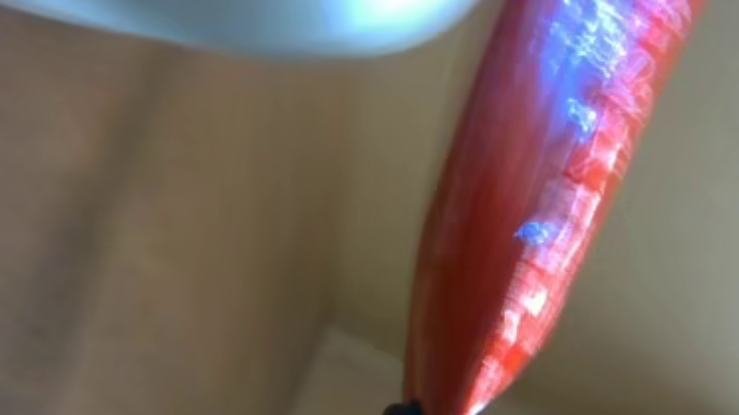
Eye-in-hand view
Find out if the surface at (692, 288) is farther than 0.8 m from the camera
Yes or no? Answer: No
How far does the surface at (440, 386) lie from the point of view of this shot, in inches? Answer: 3.2
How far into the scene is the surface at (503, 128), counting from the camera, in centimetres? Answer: 8.2
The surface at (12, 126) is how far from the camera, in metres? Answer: 0.119
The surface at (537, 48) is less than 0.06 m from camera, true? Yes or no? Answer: No
